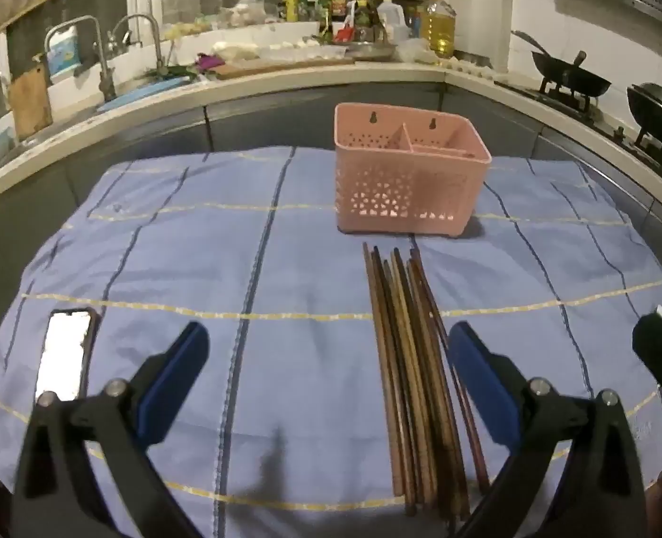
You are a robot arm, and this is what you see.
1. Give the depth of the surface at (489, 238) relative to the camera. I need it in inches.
12.7
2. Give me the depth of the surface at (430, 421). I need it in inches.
7.4
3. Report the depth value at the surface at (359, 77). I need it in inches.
25.7
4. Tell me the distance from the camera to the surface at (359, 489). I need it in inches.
6.2
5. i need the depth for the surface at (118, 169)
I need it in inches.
16.9
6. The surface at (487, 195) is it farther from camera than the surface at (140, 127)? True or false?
false
